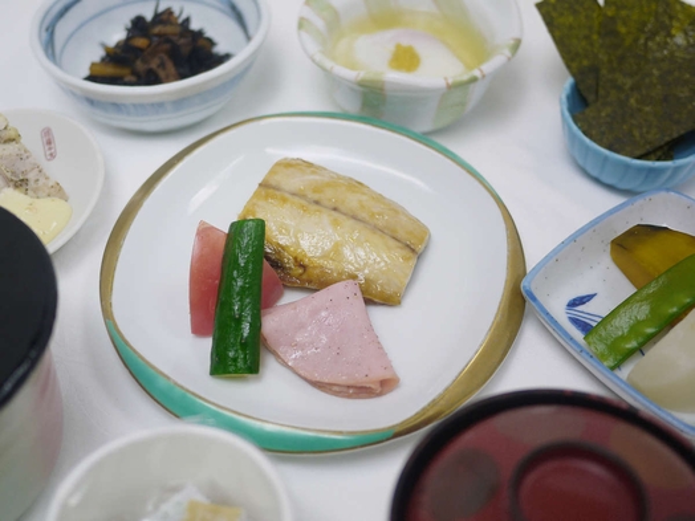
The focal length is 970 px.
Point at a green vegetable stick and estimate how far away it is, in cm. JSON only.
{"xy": [239, 301], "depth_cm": 41.4}
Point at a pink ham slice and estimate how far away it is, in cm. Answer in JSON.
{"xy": [330, 342], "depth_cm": 41.6}
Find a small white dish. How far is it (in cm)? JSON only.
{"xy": [411, 332], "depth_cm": 43.0}
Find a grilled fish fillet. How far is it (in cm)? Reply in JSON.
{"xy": [334, 231], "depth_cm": 44.8}
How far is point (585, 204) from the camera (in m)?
0.482
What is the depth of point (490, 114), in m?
0.527
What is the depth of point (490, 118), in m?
0.525
